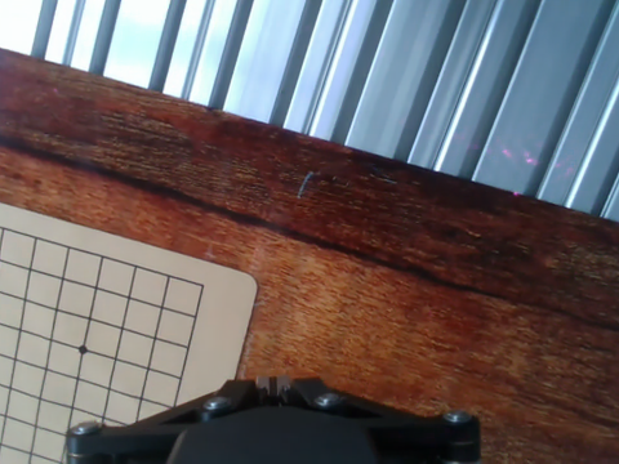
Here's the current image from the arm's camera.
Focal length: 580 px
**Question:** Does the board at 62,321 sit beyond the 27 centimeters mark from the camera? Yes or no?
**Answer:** Yes.

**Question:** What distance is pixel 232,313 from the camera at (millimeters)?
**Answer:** 385 millimeters.

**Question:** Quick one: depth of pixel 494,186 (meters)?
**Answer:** 0.358 meters.

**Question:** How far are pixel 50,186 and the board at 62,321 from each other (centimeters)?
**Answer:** 9.3 centimeters.

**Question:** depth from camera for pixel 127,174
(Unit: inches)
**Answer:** 14.8 inches.

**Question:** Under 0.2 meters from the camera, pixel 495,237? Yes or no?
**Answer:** No.

